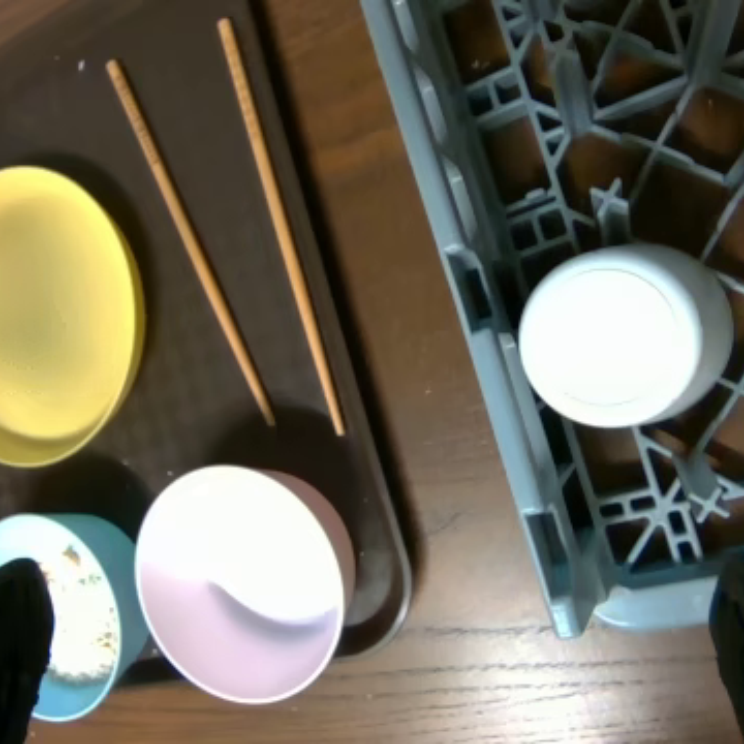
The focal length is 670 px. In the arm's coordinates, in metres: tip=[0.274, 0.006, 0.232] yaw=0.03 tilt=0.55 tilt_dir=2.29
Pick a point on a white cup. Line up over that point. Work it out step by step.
White cup: at (625, 342)
Where the gripper would land: (521, 466)
Offset right in the image ~ 0.033 m
Offset up in the image ~ 0.042 m
Image right, in the arm's axes = (cos(yaw), sin(yaw)) = (cos(0.03), sin(0.03)) = (1.000, 0.030)
Image up, in the arm's axes = (-sin(yaw), cos(yaw)) = (-0.030, 1.000)
Move = offset right * image right + offset up * image up = 0.033 * (1.000, 0.030) + 0.042 * (-0.030, 1.000) = (0.032, 0.043) m
Goal = tip + move = (0.274, 0.006) + (0.032, 0.043) = (0.306, 0.049) m
Length of the move = sqrt(0.032**2 + 0.043**2) = 0.054 m
Lined up to begin with (within 0.02 m)? 0.054 >= 0.02, so no
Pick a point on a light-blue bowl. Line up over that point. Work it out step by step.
Light-blue bowl: at (32, 536)
Where the gripper would land: (521, 466)
Offset right in the image ~ -0.309 m
Offset up in the image ~ -0.075 m
Image right, in the arm's axes = (cos(yaw), sin(yaw)) = (cos(0.03), sin(0.03)) = (1.000, 0.030)
Image up, in the arm's axes = (-sin(yaw), cos(yaw)) = (-0.030, 1.000)
Move = offset right * image right + offset up * image up = -0.309 * (1.000, 0.030) + (-0.075) * (-0.030, 1.000) = (-0.307, -0.084) m
Goal = tip + move = (0.274, 0.006) + (-0.307, -0.084) = (-0.033, -0.078) m
Length of the move = sqrt((-0.307)**2 + (-0.084)**2) = 0.318 m
Lined up to begin with (within 0.02 m)? 0.318 >= 0.02, so no
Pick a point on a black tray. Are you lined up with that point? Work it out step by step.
Black tray: at (27, 112)
Where the gripper would land: (521, 466)
Offset right in the image ~ -0.327 m
Offset up in the image ~ 0.194 m
Image right, in the arm's axes = (cos(yaw), sin(yaw)) = (cos(0.03), sin(0.03)) = (1.000, 0.030)
Image up, in the arm's axes = (-sin(yaw), cos(yaw)) = (-0.030, 1.000)
Move = offset right * image right + offset up * image up = -0.327 * (1.000, 0.030) + 0.194 * (-0.030, 1.000) = (-0.333, 0.184) m
Goal = tip + move = (0.274, 0.006) + (-0.333, 0.184) = (-0.059, 0.190) m
Length of the move = sqrt((-0.333)**2 + 0.184**2) = 0.380 m
Lined up (within 0.02 m)? 0.380 >= 0.02, so no
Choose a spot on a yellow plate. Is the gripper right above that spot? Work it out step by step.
Yellow plate: at (27, 296)
Where the gripper would land: (521, 466)
Offset right in the image ~ -0.328 m
Offset up in the image ~ 0.076 m
Image right, in the arm's axes = (cos(yaw), sin(yaw)) = (cos(0.03), sin(0.03)) = (1.000, 0.030)
Image up, in the arm's axes = (-sin(yaw), cos(yaw)) = (-0.030, 1.000)
Move = offset right * image right + offset up * image up = -0.328 * (1.000, 0.030) + 0.076 * (-0.030, 1.000) = (-0.330, 0.066) m
Goal = tip + move = (0.274, 0.006) + (-0.330, 0.066) = (-0.056, 0.072) m
Length of the move = sqrt((-0.330)**2 + 0.066**2) = 0.337 m
Lined up (within 0.02 m)? 0.337 >= 0.02, so no
